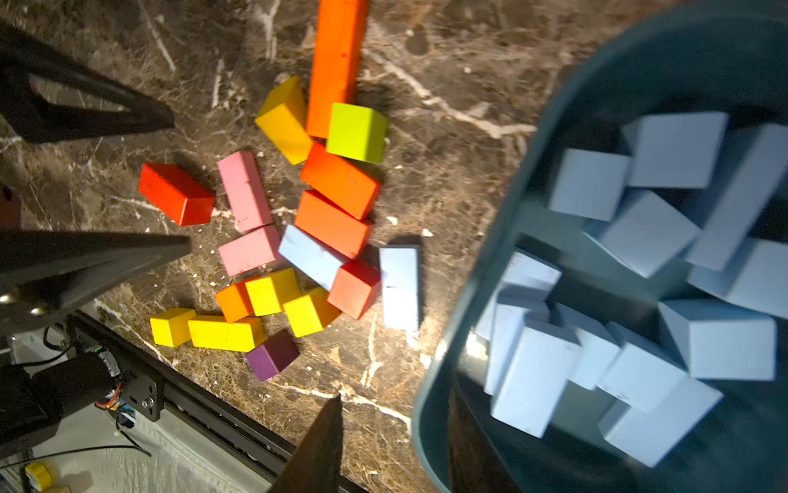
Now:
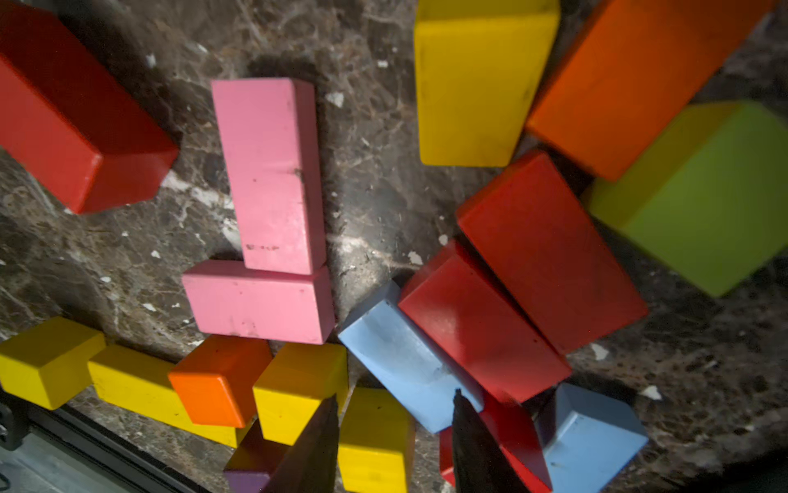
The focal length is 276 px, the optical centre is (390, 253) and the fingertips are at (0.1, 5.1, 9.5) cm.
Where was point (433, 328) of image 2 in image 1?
[311, 231]
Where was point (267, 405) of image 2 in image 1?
[253, 292]
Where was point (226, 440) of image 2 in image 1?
[249, 344]
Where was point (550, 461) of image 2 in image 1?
[385, 285]
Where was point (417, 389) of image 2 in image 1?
[317, 265]
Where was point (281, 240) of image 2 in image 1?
[249, 213]
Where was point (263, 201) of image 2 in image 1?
[239, 198]
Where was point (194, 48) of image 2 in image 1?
[216, 157]
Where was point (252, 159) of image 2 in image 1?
[233, 182]
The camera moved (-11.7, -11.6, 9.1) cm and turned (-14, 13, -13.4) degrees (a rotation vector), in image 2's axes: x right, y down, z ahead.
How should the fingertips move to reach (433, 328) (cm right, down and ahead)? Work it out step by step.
In image 1: (311, 231)
Lens distortion: small
Corrected for the turn = (311, 231) rotated by (14, -13, 13.4) degrees = (247, 125)
Parallax in y = 125 - 328 = -203 px
Pixels from centre = 125 - 253 = -128 px
Depth = (focal length · move down - pixels from centre · move ahead) / parallax = (276 · (-11.6) - (-128) · 9.1) / (-203) = (-3201.6 - (-1164.8)) / (-203) = -2036.8 / (-203) = 10.0 cm
Right of the camera ≈ 1.6 cm
Down from the camera ≈ 2.5 cm
From the fingertips = (right, down, depth) - fingertips = (1.6, 2.5, 10.0) - (0.1, 5.1, 9.5) = (1.5, -2.6, 0.5) cm
Would the fingertips close on that exact spot? no
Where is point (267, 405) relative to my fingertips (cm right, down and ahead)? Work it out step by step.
In image 1: (253, 292)
Lens distortion: small
Corrected for the turn = (253, 292) rotated by (14, -13, 13.4) degrees = (163, 179)
Parallax in y = 179 - 405 = -226 px
Pixels from centre = 179 - 253 = -74 px
Depth = (focal length · move down - pixels from centre · move ahead) / parallax = (276 · (-11.6) - (-74) · 9.1) / (-226) = (-3201.6 - (-673.4)) / (-226) = -2528.2 / (-226) = 11.2 cm
Right of the camera ≈ -5.0 cm
Down from the camera ≈ 5.8 cm
From the fingertips = (right, down, depth) - fingertips = (-5.0, 5.8, 11.2) - (0.1, 5.1, 9.5) = (-5.1, 0.7, 1.7) cm
Would the fingertips close on that exact spot? no
